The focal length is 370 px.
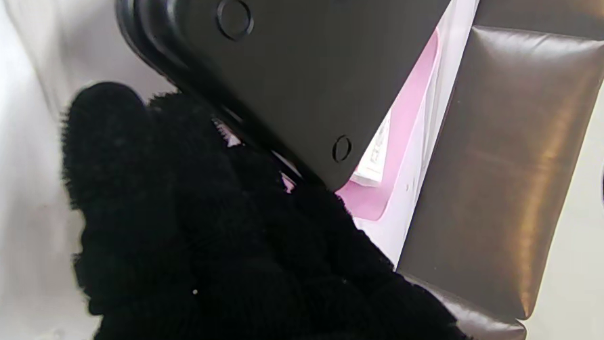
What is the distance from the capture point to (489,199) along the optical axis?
472 millimetres

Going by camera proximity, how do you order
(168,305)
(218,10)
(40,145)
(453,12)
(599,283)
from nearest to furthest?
(168,305), (218,10), (40,145), (599,283), (453,12)

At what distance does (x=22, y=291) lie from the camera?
168mm

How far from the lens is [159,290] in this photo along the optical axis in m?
0.066

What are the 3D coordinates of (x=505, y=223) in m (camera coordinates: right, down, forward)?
(0.265, 0.070, 0.455)

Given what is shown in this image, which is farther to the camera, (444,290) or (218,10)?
(444,290)

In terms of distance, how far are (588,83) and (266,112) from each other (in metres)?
0.508

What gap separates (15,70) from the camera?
14.4cm

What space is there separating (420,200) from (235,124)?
47.0 cm

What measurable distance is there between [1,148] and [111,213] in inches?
4.42

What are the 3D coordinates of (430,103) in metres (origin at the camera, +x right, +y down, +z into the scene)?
(0.173, -0.089, 0.477)

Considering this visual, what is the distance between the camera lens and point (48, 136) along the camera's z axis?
0.159 metres

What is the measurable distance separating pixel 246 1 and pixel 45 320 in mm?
167

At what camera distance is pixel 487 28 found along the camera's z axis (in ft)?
1.721

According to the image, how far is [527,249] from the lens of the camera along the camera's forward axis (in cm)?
43.4

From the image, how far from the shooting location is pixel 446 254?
0.493 metres

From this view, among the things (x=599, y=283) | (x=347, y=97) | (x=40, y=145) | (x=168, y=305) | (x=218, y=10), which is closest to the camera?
(x=168, y=305)

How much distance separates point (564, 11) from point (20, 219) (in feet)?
2.015

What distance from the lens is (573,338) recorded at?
0.389 m

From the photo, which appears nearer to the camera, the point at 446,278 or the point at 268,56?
the point at 268,56

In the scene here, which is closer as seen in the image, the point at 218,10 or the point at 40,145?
the point at 218,10

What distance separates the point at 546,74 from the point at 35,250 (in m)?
0.555

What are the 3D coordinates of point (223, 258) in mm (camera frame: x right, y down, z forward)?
(-14, 16, 71)
